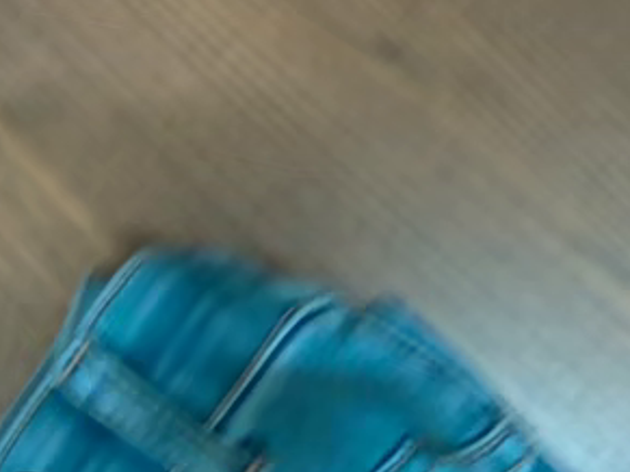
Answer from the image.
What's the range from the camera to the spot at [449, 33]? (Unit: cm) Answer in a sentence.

The spot at [449, 33] has a depth from the camera of 26 centimetres.

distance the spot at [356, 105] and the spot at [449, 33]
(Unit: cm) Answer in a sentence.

A straight line from the spot at [356, 105] to the spot at [449, 33] would be 4 centimetres long.

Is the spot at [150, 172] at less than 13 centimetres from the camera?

no

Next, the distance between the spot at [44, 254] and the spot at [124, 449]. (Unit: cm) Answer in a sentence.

The distance of the spot at [44, 254] from the spot at [124, 449] is about 7 centimetres.

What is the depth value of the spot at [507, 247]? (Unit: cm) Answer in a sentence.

From the viewpoint of this photo, the spot at [507, 247] is 25 centimetres away.

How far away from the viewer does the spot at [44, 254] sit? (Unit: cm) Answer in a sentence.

Along the camera's viewing axis, the spot at [44, 254] is 24 centimetres out.

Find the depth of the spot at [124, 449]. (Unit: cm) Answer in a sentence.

Seen from the camera, the spot at [124, 449] lies at a depth of 23 centimetres.

